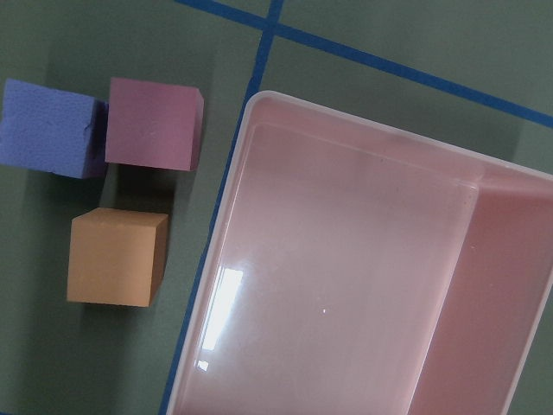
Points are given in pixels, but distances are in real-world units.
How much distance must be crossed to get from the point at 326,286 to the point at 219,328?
0.351ft

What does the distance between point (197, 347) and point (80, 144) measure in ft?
0.675

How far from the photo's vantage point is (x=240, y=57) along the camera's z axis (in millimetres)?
341

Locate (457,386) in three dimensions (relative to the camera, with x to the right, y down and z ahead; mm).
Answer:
(158, 157, 348)

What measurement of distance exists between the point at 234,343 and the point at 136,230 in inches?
5.91

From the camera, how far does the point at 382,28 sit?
351mm

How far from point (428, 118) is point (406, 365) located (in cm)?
24.1

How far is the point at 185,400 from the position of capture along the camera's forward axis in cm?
37.5

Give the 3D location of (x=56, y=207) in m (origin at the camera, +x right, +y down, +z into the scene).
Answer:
(-0.188, 0.001, 0.341)

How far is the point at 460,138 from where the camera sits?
0.374 m

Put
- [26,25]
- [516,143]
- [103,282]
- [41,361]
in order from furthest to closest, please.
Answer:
[516,143]
[41,361]
[26,25]
[103,282]

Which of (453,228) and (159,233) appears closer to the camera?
(159,233)

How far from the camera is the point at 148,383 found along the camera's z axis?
371 millimetres

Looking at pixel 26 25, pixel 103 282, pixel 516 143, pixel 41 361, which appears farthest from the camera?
pixel 516 143

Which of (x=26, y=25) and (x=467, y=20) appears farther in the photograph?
(x=467, y=20)

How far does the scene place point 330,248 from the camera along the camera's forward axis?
37.1 cm

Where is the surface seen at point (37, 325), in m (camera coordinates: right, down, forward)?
(-0.212, 0.106, 0.352)

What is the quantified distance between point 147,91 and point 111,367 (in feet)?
0.824

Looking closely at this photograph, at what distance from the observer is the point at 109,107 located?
0.921 feet

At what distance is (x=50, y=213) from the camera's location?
1.119 feet

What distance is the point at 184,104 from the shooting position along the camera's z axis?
28.7 centimetres

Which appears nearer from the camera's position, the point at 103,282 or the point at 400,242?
the point at 103,282

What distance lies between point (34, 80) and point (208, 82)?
5.54 inches
